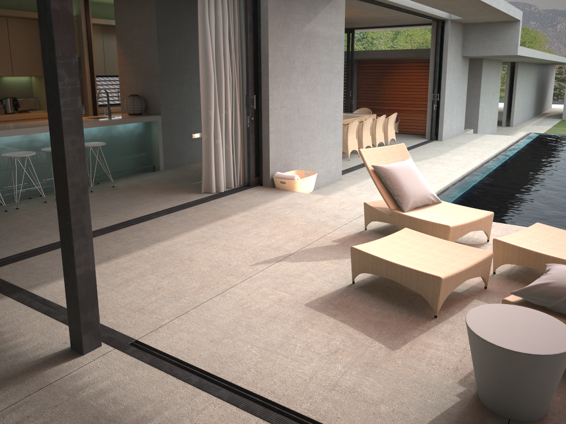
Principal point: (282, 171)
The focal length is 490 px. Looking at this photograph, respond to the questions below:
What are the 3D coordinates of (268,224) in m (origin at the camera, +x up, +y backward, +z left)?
(-0.57, -5.19, 0.15)

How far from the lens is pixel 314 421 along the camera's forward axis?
2.24m

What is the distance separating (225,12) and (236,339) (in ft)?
14.9

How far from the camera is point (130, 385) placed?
8.20 feet

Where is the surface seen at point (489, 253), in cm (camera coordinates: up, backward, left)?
(-60, -355, -150)

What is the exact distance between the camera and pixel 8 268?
13.3ft

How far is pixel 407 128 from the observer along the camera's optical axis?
1880 cm

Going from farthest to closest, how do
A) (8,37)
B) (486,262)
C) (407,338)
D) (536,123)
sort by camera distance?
(536,123), (8,37), (486,262), (407,338)

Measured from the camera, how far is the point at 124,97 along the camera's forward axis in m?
8.34

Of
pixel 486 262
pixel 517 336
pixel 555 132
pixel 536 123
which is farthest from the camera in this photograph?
pixel 536 123

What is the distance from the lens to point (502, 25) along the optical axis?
13.6 meters

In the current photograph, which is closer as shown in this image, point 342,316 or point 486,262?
point 342,316

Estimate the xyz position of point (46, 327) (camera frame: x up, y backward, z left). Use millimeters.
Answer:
(-985, -3070, 1488)

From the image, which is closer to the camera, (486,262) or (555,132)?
(486,262)

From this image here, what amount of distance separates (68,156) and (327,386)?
1.80 meters

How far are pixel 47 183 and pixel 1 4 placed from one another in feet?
12.2

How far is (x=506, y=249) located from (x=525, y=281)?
0.92 ft

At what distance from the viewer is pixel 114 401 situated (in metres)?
2.37

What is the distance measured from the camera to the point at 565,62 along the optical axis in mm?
24881

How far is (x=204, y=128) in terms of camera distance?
6.36 m

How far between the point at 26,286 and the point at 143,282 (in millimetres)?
873

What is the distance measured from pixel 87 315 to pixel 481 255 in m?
2.66
